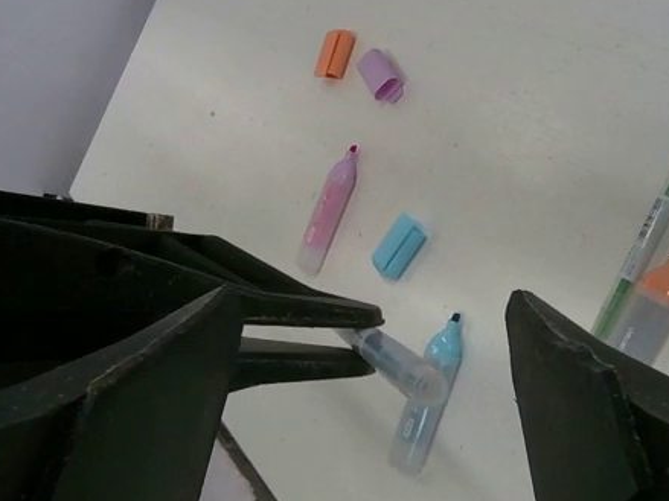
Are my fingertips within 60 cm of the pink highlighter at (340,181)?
yes
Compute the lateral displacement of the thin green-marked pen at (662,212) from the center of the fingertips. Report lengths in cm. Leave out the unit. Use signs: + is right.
14.3
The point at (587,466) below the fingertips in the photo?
yes
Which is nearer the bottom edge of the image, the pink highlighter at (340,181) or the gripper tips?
the gripper tips
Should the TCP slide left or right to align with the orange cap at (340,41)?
left
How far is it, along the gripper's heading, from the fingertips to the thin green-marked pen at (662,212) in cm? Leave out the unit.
12.5
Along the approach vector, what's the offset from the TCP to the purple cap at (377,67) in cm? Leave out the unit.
30.3
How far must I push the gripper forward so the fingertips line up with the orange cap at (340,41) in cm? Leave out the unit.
35.4
